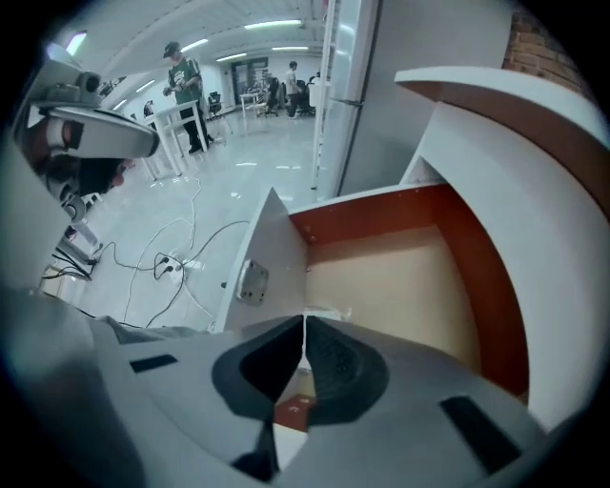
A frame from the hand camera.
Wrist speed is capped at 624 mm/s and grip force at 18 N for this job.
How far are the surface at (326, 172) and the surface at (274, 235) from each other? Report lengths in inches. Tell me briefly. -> Straight line: 23.2 in.
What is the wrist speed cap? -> 624 mm/s
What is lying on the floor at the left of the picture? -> Cables
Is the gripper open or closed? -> The gripper's fingertips are together, so it is closed.
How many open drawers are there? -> One
